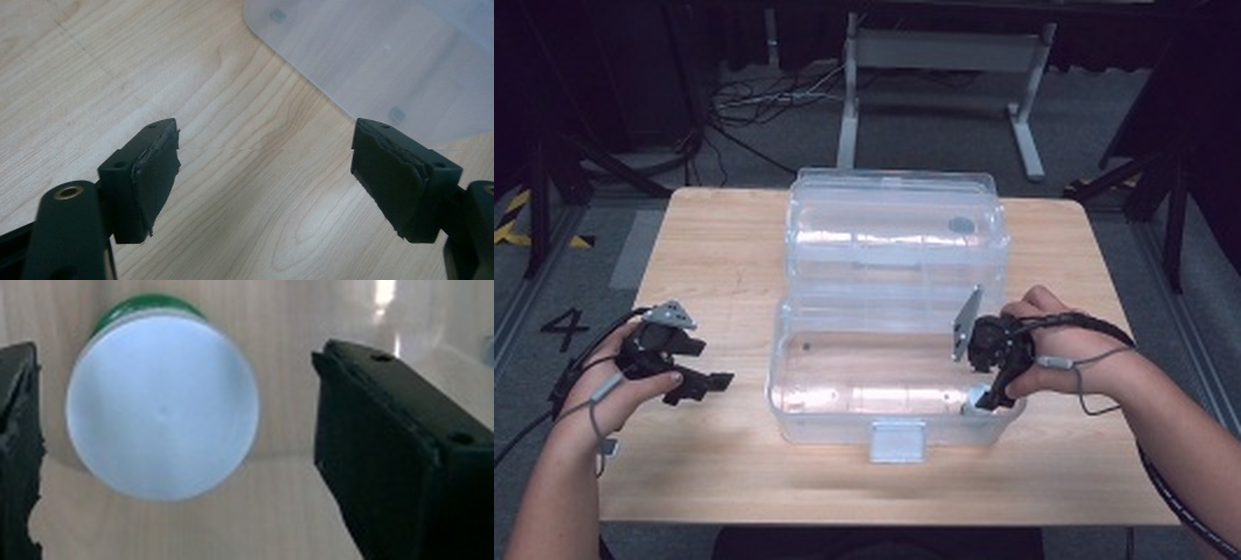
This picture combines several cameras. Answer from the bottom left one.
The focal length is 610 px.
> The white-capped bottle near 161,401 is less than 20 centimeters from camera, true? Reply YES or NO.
YES
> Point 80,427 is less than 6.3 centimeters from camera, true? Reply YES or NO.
NO
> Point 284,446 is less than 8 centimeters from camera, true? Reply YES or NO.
NO
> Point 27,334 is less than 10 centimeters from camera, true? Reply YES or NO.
NO
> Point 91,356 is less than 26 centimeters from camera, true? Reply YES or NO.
YES
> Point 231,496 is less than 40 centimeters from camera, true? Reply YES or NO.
YES
